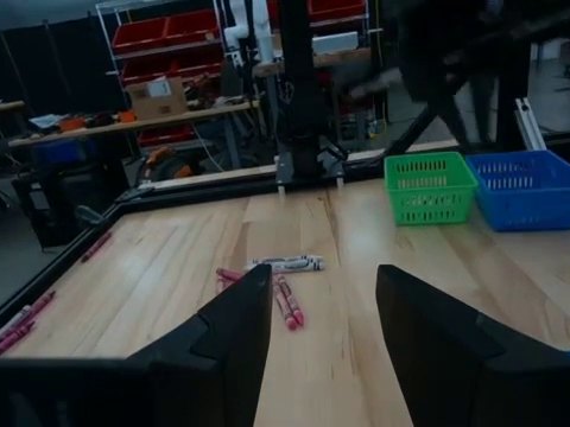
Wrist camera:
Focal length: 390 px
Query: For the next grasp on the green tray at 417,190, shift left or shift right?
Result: Right
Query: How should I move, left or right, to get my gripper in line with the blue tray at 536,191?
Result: Right
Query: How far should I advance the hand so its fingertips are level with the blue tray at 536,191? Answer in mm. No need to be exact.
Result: About 314 millimetres
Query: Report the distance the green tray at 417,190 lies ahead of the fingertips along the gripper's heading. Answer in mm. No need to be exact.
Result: About 371 millimetres
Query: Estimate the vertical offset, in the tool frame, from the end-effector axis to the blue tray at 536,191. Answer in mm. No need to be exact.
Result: Down by 63 millimetres
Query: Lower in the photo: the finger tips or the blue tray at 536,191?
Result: The finger tips
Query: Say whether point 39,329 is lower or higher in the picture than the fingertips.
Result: Lower
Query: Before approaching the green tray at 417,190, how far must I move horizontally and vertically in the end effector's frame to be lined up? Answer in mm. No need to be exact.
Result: Right by 140 millimetres; down by 78 millimetres
